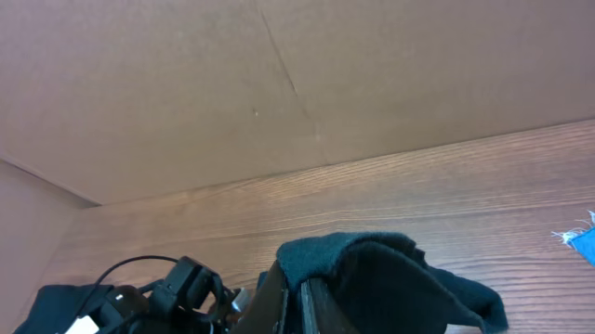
<question>How far is the spot at pixel column 212, row 210 from where the picture was taken? Use a full sentence.</question>
<answer>Seen from the camera, the spot at pixel column 212, row 210 lies at a depth of 824 mm.</answer>
<question>Tell me if the spot at pixel column 306, row 144 is beyond 1000 mm from the camera.</question>
<answer>no</answer>
<question>the depth at the spot at pixel column 227, row 267? Use a full sentence.</question>
<answer>The distance between the lens and the spot at pixel column 227, row 267 is 696 mm.</answer>
<question>hey which is further back, the spot at pixel column 551, row 210 or the spot at pixel column 406, row 164
Use a full sentence.</question>
<answer>Measured from the camera, the farther of the spot at pixel column 551, row 210 and the spot at pixel column 406, row 164 is the spot at pixel column 406, row 164.</answer>
<question>which one is more distant the spot at pixel column 96, row 88 or the spot at pixel column 574, row 212
Use a full sentence.</question>
<answer>Of the spot at pixel column 96, row 88 and the spot at pixel column 574, row 212, the more remote from the camera is the spot at pixel column 96, row 88.</answer>
